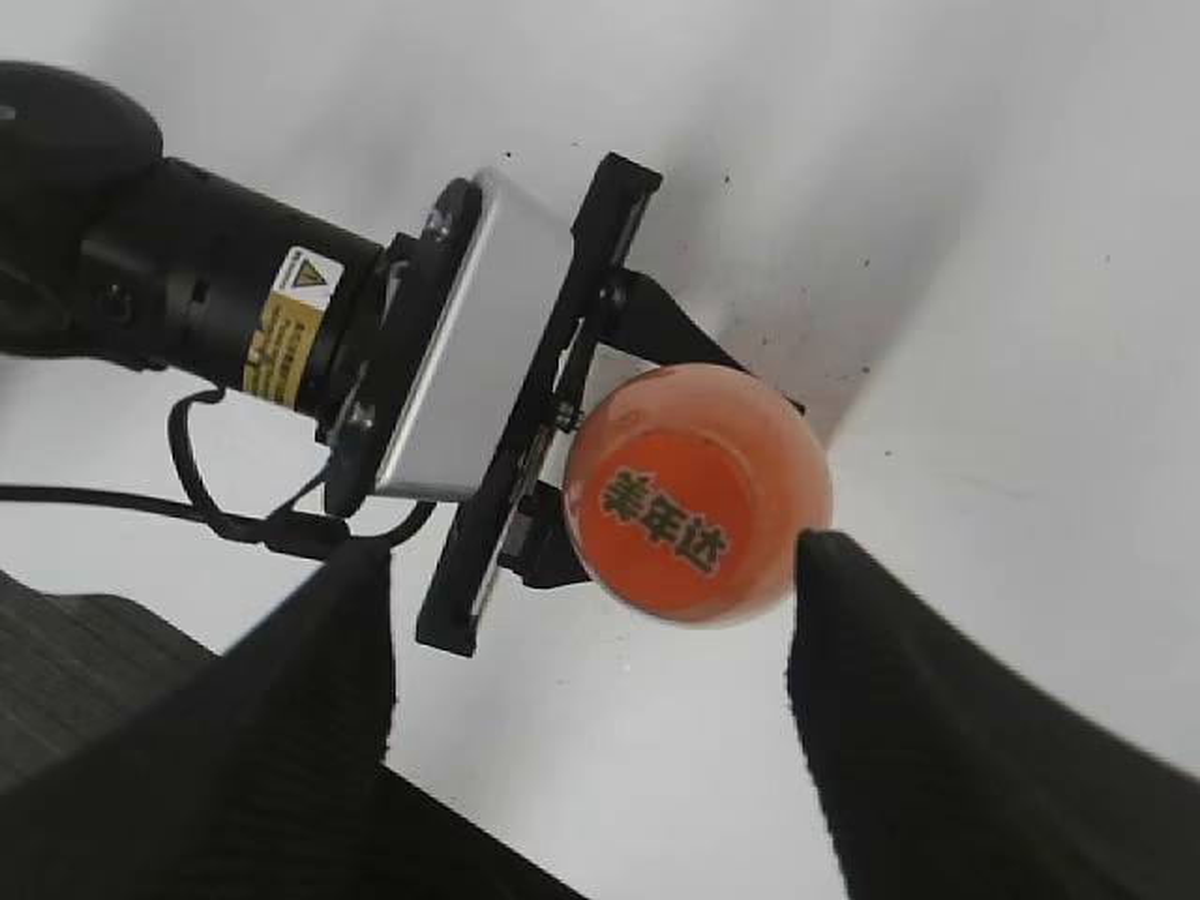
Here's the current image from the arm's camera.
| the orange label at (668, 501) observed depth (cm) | 14.6 |
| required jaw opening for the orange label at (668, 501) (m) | 0.028 |
